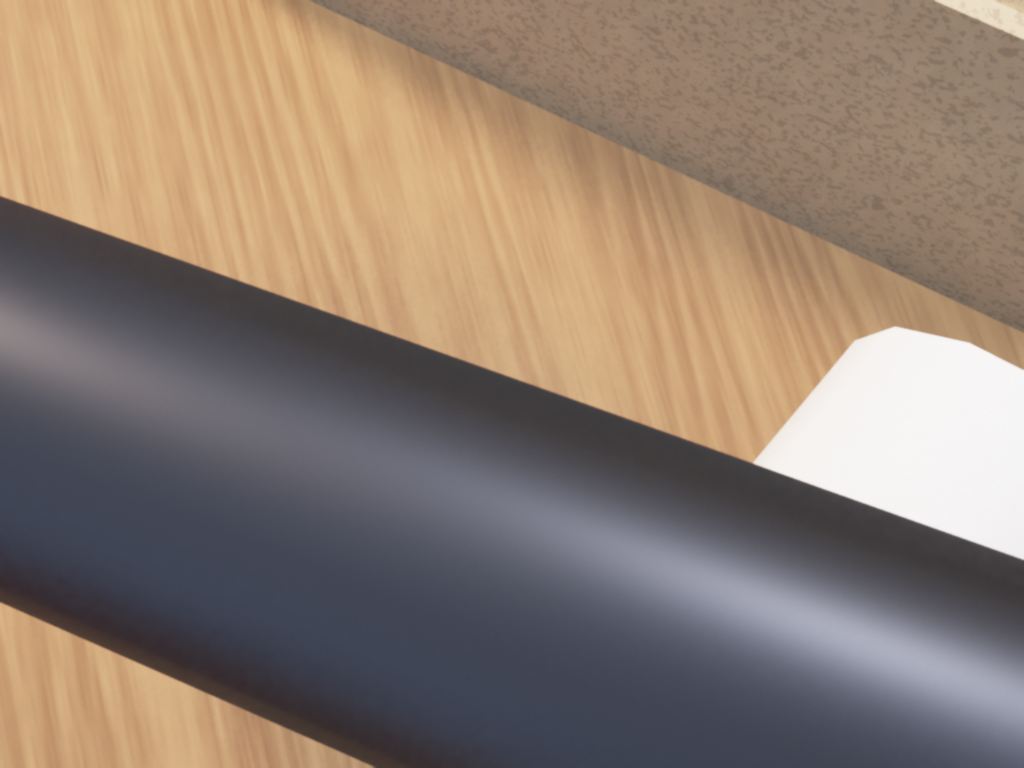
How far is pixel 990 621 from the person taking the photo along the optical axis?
220 mm

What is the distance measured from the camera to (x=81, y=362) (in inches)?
9.84

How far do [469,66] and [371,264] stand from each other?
89 mm

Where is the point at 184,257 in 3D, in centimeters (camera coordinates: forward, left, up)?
(53.8, 12.7, 4.9)

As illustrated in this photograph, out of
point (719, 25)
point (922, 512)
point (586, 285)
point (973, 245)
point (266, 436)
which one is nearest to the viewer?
point (266, 436)

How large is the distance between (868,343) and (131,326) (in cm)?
17.4

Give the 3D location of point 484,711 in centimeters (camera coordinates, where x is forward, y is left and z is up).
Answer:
(22.8, 0.5, -5.4)

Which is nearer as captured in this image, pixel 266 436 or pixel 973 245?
pixel 266 436

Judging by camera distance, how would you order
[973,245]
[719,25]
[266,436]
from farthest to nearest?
[973,245], [719,25], [266,436]

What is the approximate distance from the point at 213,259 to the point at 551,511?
1.106ft

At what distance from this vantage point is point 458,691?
0.752ft

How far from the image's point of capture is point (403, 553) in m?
0.231

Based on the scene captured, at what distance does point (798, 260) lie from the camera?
53.5 centimetres

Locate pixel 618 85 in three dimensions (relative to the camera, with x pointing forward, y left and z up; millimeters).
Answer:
(504, -39, 108)

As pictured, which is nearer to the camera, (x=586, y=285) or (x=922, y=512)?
(x=922, y=512)

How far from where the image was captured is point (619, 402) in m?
0.521

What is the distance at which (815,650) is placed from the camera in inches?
8.55

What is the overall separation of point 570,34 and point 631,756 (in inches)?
12.68

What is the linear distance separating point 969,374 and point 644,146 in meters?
0.259

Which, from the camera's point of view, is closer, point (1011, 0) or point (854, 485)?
point (854, 485)

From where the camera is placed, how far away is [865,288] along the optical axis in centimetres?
53.2

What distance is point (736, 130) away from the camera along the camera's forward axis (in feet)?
1.615

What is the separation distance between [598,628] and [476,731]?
2.8 centimetres
